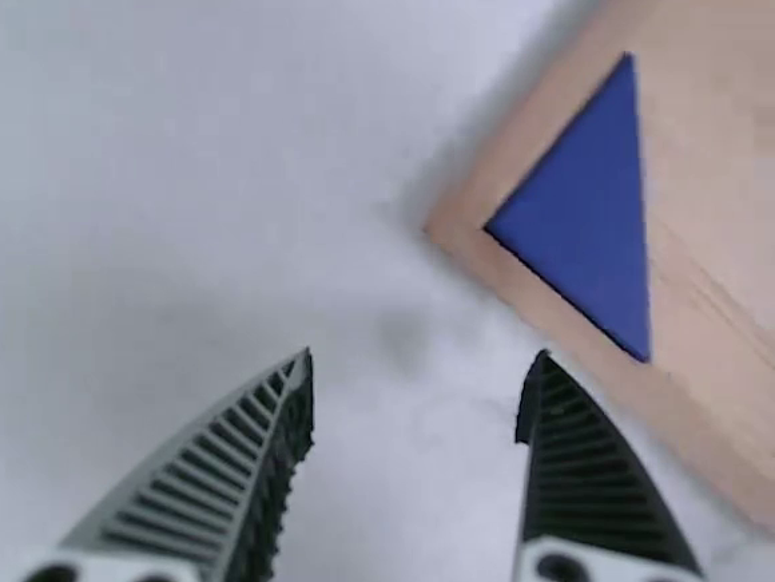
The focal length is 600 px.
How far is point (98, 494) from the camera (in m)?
0.15
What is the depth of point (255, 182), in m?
0.14
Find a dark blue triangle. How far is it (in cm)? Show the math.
Location: (588, 240)
Edge pixels: (493, 216), (643, 207)
Apparent span = √((643 − 493)² + (216 − 207)²) = 150 px
Real span ≈ 3.3 cm
Depth = focal length × real span ÷ apparent span = 600 × 3.3 ÷ 150 = 13.2 cm
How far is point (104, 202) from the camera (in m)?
0.14
